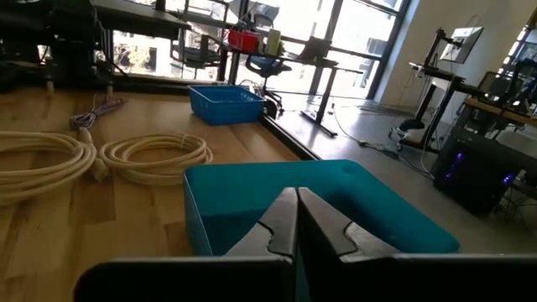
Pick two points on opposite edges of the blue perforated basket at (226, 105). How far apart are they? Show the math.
Actual size ≈ 16.0 cm
Edges: (191, 105), (262, 105)
Apparent size = 262 − 191 = 71 px
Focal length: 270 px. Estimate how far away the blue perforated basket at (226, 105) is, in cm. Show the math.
Distance from the camera = focal length × actual size / apparent size = 270 × 16.0 / 71 = 60.8 cm
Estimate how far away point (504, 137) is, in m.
2.684
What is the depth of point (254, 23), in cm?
320.8
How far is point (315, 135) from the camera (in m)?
3.135
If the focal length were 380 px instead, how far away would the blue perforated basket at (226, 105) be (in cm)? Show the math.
Distance from the camera = focal length × actual size / apparent size = 380 × 16.0 / 71 = 85.6 cm
